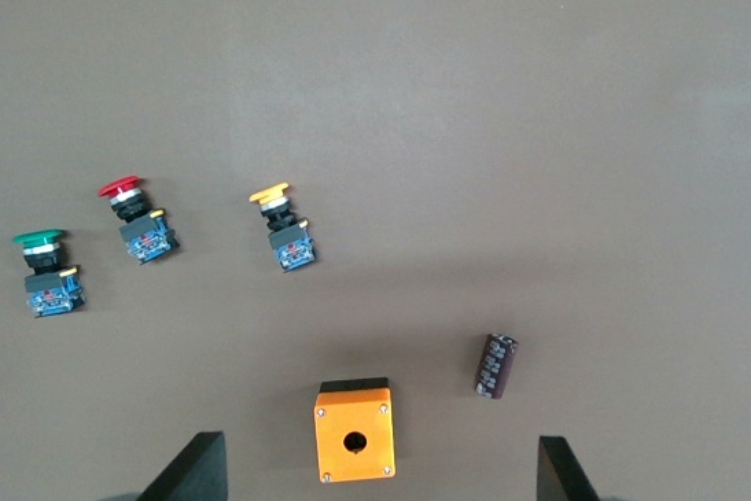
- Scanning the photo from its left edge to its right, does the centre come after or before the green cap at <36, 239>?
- after
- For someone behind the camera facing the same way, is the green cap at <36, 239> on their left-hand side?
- yes
